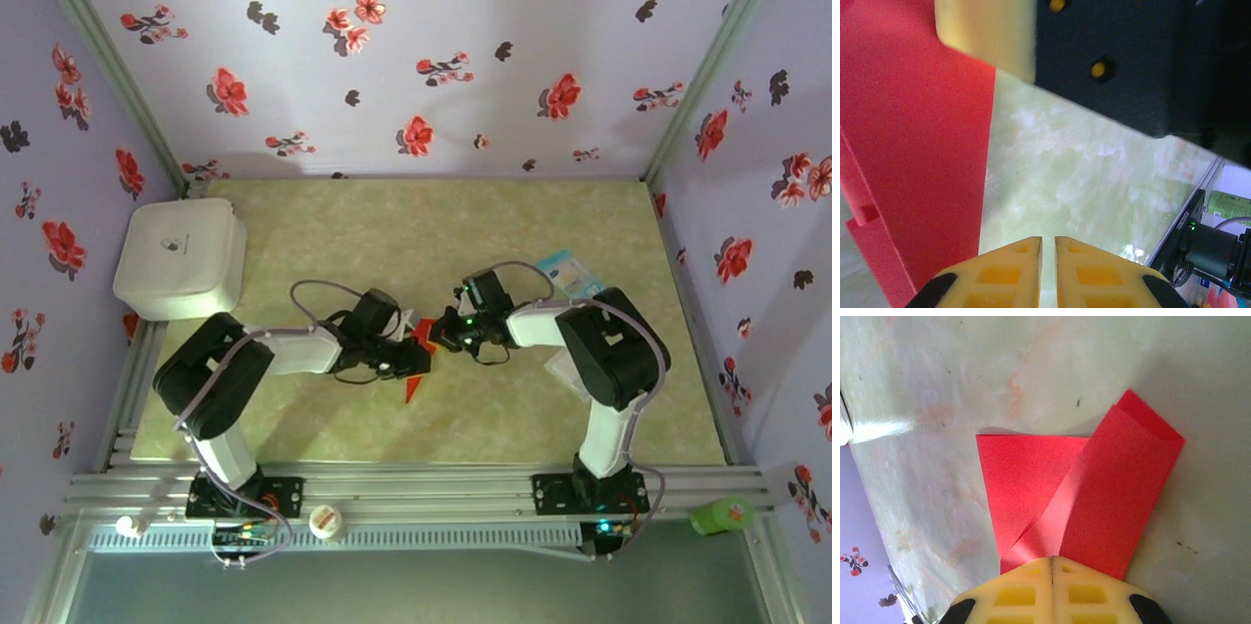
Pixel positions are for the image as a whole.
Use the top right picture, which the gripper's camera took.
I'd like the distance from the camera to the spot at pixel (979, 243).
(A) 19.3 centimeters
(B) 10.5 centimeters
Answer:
B
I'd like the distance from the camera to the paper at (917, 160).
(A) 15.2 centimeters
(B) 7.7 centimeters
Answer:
B
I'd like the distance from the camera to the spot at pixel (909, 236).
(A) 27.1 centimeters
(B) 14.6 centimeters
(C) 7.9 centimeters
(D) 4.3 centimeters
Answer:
C
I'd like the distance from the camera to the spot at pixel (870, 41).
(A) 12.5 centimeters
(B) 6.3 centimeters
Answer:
B
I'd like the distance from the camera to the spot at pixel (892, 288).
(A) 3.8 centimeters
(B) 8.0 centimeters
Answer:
B
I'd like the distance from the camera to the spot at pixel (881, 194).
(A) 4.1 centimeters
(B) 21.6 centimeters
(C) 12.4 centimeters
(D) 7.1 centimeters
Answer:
D
